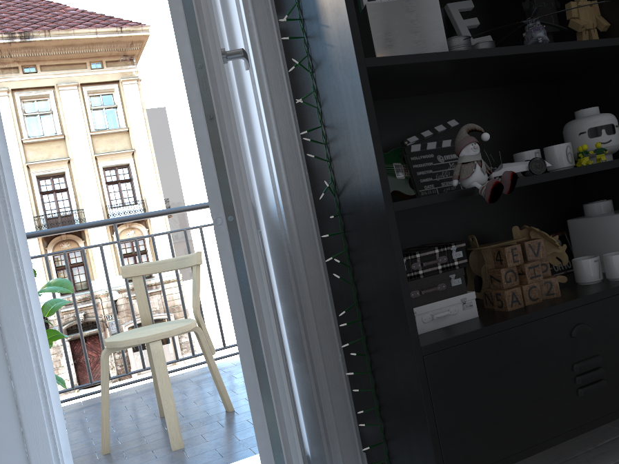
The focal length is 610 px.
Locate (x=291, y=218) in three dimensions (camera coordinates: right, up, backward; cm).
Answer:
(-5, 4, -156)

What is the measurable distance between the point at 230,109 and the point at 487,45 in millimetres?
913

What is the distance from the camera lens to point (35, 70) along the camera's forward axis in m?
22.3

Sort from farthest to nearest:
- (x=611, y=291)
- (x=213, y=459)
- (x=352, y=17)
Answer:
(x=213, y=459), (x=611, y=291), (x=352, y=17)

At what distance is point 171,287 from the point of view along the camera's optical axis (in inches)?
926

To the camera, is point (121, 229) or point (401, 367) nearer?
point (401, 367)

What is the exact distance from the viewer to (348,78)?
129 centimetres

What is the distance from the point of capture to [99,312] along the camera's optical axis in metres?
22.4

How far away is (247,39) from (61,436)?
1.09m

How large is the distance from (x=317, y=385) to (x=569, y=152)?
2.87 feet

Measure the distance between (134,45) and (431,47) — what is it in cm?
2408

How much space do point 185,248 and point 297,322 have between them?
43654 mm

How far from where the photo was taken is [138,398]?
326cm

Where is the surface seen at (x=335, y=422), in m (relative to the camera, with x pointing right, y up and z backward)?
(0.07, -0.49, -1.57)

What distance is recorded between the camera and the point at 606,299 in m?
1.47

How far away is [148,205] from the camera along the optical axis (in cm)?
2343

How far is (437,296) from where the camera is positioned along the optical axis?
141 centimetres

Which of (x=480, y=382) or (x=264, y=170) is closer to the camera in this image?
(x=480, y=382)

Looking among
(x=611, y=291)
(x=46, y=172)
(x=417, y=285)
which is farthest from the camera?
(x=46, y=172)

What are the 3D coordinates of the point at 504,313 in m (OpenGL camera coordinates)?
(0.46, -0.19, -1.43)

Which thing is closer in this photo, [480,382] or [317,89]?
[480,382]

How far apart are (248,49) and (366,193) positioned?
54 cm

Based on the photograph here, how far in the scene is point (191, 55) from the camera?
108cm
